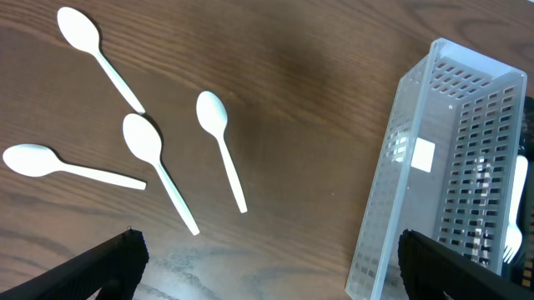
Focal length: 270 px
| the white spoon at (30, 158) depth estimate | 320 mm |
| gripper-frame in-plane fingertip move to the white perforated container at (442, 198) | right 245 mm, down 156 mm |
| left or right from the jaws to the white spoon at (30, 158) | left |
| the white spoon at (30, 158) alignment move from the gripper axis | left 284 mm, down 78 mm |
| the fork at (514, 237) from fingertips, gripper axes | right 340 mm, down 199 mm, forward 211 mm |
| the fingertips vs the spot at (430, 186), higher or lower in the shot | lower |
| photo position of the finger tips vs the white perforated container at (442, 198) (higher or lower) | lower |
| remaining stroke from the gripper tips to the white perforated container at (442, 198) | 240 mm |
